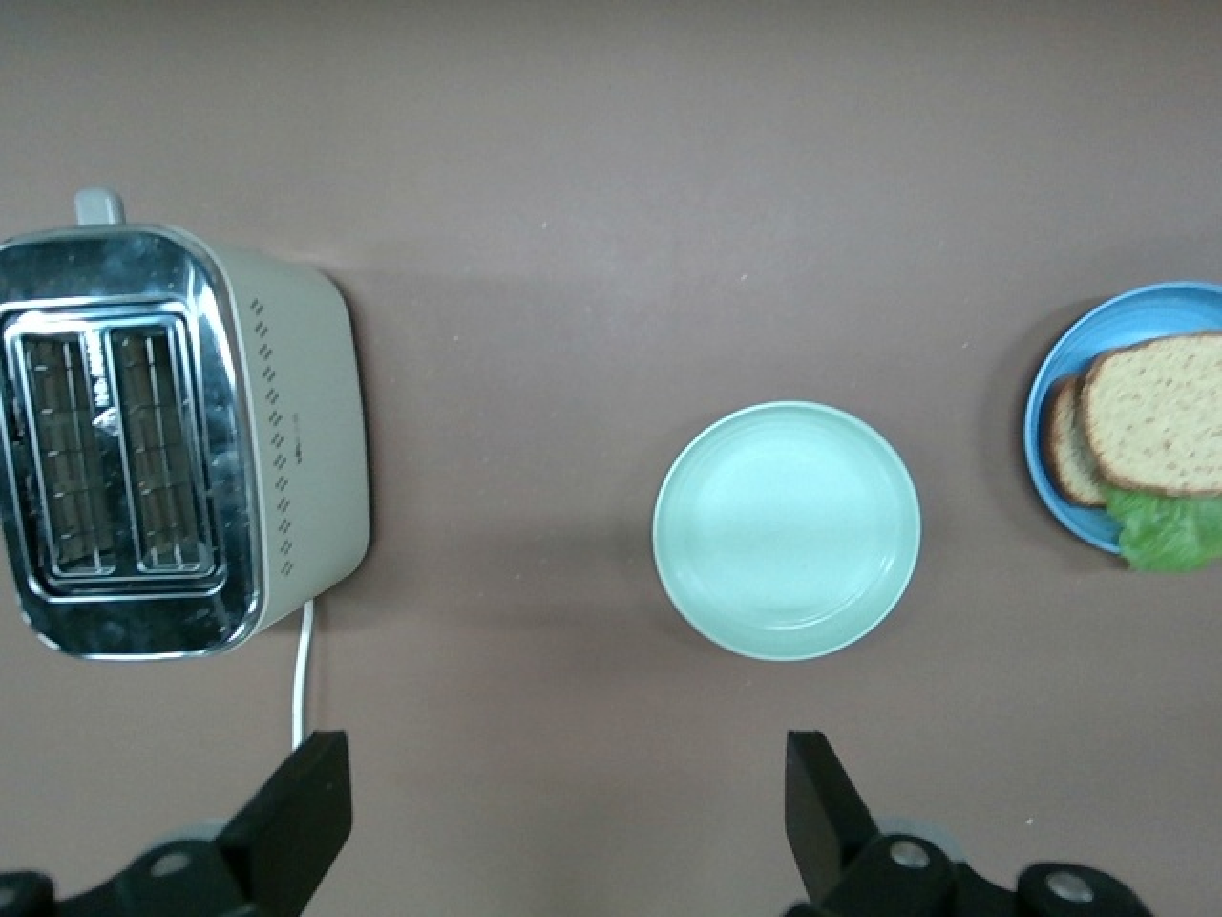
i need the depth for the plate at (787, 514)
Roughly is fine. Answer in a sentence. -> The plate at (787, 514) is at a depth of 57 centimetres.
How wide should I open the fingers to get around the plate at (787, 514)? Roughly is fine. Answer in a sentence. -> To fit around the plate at (787, 514), the fingers should spread 20 centimetres.
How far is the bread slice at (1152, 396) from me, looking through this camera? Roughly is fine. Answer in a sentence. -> The picture puts the bread slice at (1152, 396) at a depth of 50 centimetres.
